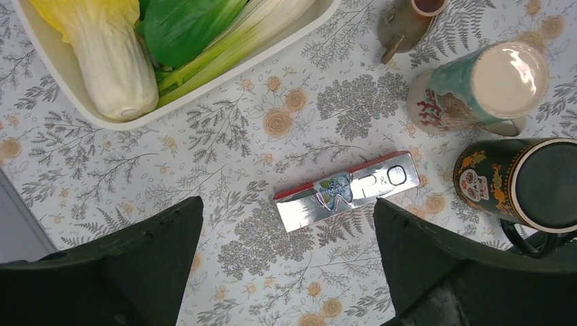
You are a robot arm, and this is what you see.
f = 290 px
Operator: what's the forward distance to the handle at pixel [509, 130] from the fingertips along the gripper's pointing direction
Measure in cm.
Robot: Looks like 18.2cm.
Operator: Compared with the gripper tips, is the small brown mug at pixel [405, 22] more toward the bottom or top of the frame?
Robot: The small brown mug at pixel [405, 22] is nearer the top of the frame than the gripper tips.
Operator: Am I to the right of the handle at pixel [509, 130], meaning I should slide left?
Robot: no
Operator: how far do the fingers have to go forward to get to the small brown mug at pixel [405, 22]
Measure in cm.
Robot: Roughly 26.9cm.
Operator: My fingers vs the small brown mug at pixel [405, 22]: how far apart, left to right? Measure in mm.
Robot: Roughly 139mm to the right.
